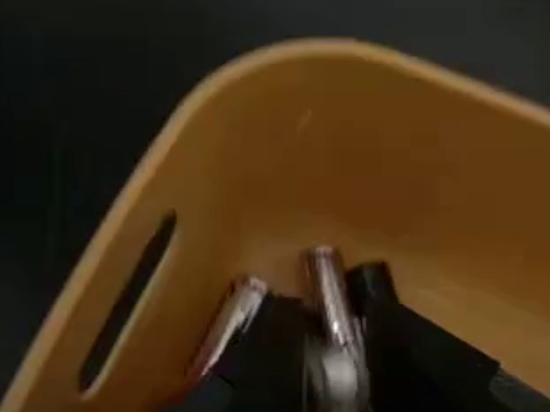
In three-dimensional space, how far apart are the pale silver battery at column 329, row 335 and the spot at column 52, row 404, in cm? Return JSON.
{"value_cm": 5.7}
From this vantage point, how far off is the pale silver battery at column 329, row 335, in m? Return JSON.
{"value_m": 0.119}
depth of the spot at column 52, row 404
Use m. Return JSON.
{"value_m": 0.081}
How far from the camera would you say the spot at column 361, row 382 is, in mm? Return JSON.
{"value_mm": 111}
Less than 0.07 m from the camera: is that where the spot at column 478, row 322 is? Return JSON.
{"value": false}
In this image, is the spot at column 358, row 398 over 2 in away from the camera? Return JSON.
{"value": true}
